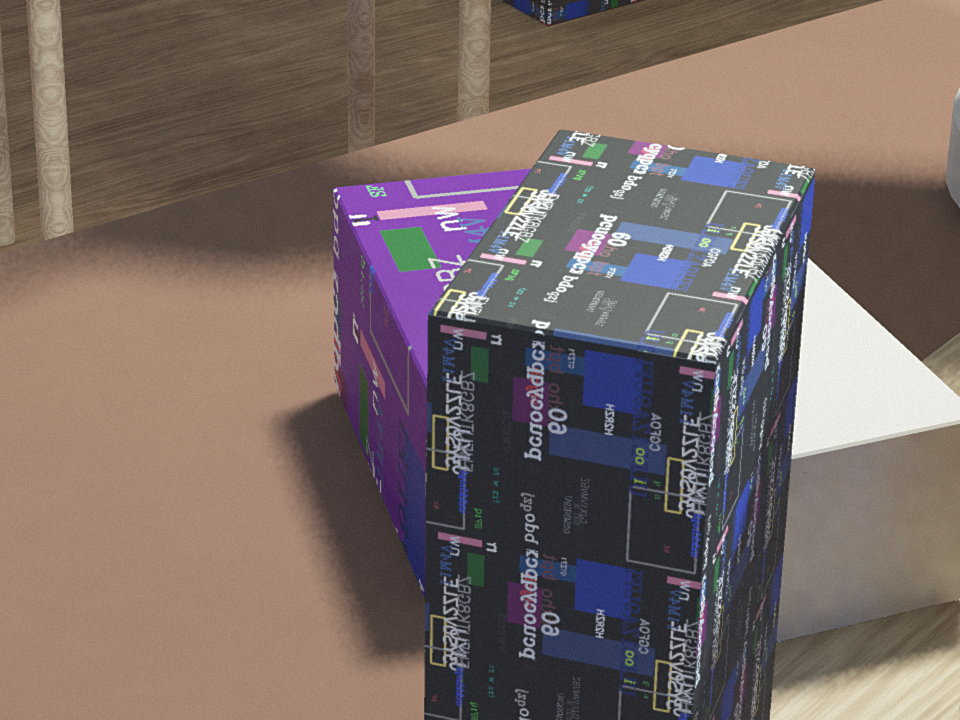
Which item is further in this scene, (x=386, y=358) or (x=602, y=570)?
(x=386, y=358)

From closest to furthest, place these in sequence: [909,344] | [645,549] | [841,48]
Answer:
[645,549], [909,344], [841,48]

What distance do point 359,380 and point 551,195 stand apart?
0.247 metres

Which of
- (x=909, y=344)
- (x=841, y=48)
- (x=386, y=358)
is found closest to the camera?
(x=386, y=358)

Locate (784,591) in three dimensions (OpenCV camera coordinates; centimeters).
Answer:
(8.5, 6.4, 80.5)

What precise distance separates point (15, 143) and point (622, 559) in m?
2.588

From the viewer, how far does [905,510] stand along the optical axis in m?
0.808

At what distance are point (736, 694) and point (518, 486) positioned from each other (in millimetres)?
101

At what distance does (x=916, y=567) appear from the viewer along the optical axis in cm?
82.1

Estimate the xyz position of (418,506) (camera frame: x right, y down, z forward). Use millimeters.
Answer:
(-18, 42, 823)

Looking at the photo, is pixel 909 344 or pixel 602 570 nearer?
pixel 602 570

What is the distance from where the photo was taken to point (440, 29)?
11.248 feet

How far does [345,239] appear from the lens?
888 millimetres

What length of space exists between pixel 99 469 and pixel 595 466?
0.315 meters

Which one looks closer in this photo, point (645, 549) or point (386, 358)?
point (645, 549)

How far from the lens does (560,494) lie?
61.8 centimetres

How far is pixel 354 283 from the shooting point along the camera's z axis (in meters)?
0.881

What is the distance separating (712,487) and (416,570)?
0.779 ft

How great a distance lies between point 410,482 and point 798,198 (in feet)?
0.689

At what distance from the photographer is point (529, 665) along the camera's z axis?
0.642 m

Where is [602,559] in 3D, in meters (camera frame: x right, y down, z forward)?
(0.026, 0.043, 0.622)

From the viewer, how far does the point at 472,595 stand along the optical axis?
0.638m

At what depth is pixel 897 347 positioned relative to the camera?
836 millimetres
